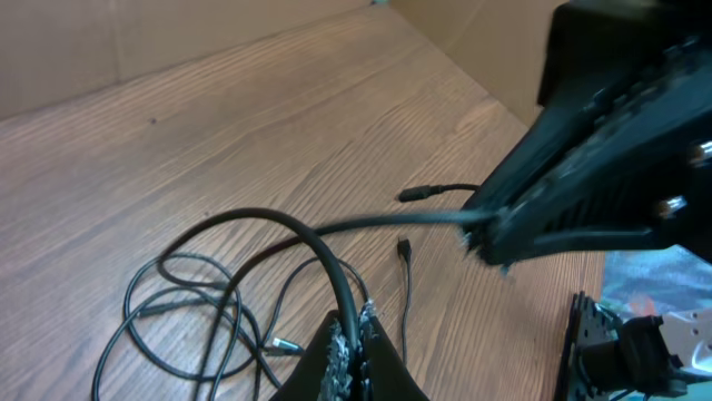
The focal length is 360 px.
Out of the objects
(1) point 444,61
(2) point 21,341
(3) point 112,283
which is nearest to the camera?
(2) point 21,341

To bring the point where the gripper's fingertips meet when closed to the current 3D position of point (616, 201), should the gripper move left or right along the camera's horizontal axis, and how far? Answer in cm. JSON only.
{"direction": "right", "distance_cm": 8.4}

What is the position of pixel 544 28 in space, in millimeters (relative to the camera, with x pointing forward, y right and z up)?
(819, 429, 395)

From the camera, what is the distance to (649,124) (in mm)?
91

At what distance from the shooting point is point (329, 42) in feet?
2.478

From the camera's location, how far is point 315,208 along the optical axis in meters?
0.516

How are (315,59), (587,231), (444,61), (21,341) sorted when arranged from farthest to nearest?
1. (444,61)
2. (315,59)
3. (21,341)
4. (587,231)

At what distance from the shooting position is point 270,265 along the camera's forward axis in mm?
443

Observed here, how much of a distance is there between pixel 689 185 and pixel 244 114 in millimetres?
538

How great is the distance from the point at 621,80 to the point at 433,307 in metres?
0.453

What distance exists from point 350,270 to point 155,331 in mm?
235

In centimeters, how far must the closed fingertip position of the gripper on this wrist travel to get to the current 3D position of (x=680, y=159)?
10.5

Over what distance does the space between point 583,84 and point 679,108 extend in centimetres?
2.6

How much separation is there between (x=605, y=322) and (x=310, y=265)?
1.761 ft

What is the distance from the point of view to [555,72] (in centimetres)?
13.7

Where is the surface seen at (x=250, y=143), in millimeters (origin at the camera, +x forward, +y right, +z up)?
(529, -156, 85)

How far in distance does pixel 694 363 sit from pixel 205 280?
544 millimetres

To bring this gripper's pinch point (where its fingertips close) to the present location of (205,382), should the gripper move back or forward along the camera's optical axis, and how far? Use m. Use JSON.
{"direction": "forward", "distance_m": 0.255}

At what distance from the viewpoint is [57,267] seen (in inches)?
13.66

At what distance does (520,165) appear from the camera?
0.103 metres

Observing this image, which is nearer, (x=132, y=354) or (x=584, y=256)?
(x=132, y=354)

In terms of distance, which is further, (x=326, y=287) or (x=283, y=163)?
(x=283, y=163)

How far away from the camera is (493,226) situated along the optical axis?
0.328 ft

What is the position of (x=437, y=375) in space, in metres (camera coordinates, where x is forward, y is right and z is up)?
(0.461, 0.103, -0.224)

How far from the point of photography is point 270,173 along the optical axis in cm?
51.6

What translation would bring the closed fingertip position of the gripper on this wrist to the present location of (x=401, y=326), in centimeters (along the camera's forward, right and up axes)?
(38.1, 5.9, -13.2)

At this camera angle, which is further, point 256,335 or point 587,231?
point 256,335
